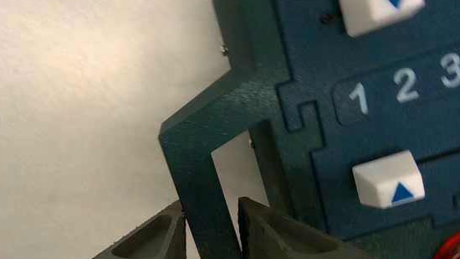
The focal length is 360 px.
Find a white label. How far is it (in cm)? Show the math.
Location: (406, 77)
Edges: (403, 68), (408, 100)
Size in the image = sqrt((408 - 403)^2 + (100 - 68)^2) = 32 px
Real size ≈ 1.0 cm
Depth = focal length * real size / size in the image = 360 * 1.0 / 32 = 11.2 cm
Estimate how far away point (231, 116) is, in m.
0.120
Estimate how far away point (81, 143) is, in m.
0.208
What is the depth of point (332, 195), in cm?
12.6
